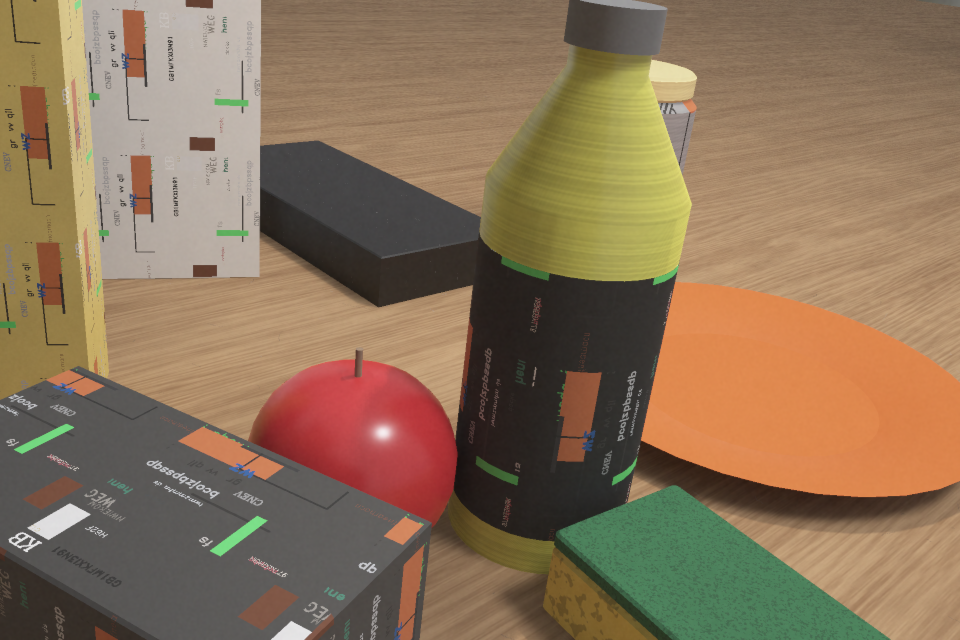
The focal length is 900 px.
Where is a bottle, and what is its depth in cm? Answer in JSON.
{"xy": [569, 295], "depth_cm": 28.1}
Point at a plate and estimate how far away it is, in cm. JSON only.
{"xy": [800, 397], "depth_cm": 46.5}
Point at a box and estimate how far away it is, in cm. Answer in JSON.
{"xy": [364, 224], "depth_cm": 55.0}
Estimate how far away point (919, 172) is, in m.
0.99
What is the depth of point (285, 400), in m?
0.30
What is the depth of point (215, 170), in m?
0.50
